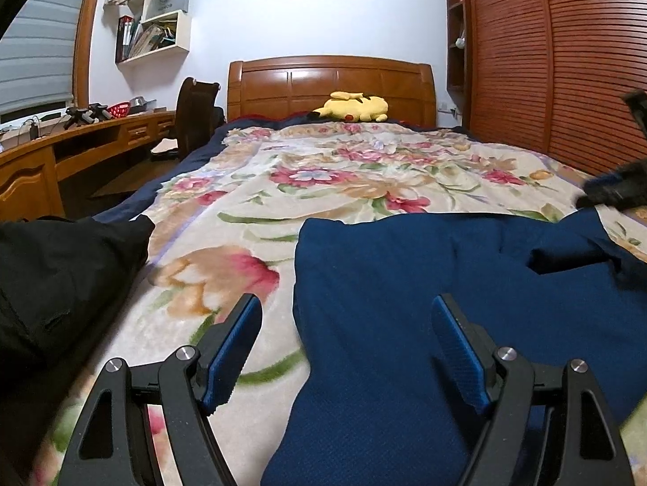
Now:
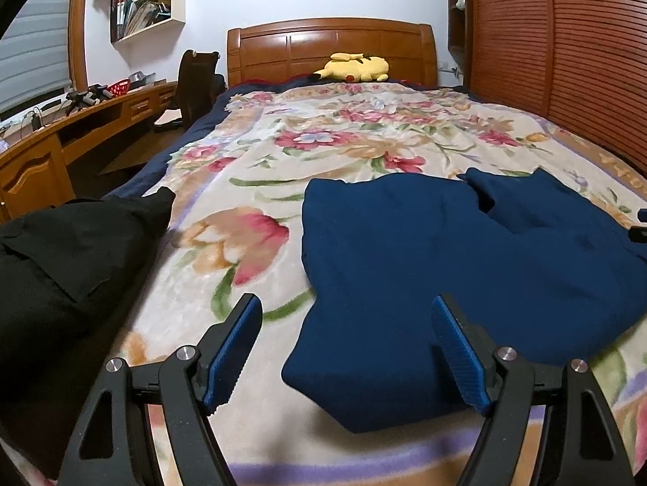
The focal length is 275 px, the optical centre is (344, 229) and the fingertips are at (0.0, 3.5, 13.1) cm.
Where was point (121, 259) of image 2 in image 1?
[87, 290]
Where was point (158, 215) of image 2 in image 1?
[135, 245]
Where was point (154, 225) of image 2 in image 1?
[130, 256]
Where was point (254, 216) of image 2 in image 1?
[241, 256]
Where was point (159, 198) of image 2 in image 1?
[137, 227]
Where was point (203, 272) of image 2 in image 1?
[178, 317]
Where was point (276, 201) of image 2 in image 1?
[267, 242]
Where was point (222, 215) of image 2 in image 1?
[206, 253]
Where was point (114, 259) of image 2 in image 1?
[79, 289]
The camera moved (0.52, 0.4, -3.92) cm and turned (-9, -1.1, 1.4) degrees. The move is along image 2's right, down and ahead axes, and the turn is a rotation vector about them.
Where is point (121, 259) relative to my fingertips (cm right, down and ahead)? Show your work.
Same point in image 1: (87, 290)
Lens distortion: too large to triangulate
Depth by eye ~ 18.4 cm
Right of the camera ~ -20.0 cm
Down from the camera ~ 2.7 cm
Offset = (right, down, depth) - fingertips = (-20.0, 2.7, 18.4) - (0.0, 3.5, 13.1) = (-20.0, -0.8, 5.3) cm
Between the fingers? no
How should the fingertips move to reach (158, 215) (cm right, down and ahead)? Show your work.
Same point in image 1: (135, 245)
Lens distortion: too large to triangulate
Depth by eye ~ 24.7 cm
Right of the camera ~ -20.1 cm
Down from the camera ~ -1.5 cm
Offset = (right, down, depth) - fingertips = (-20.1, -1.5, 24.7) - (0.0, 3.5, 13.1) = (-20.1, -5.0, 11.6) cm
Between the fingers? no
